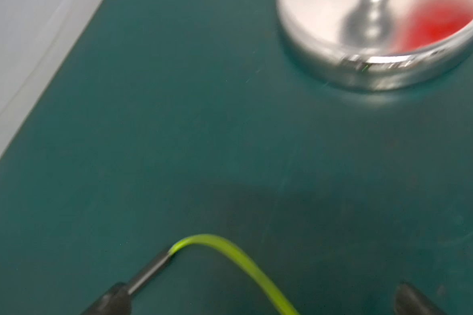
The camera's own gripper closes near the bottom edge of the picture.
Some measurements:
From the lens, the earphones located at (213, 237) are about 15.8 cm away.
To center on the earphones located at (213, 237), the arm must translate left.
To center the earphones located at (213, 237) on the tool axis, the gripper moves 2.8 cm to the left and 2.7 cm down.
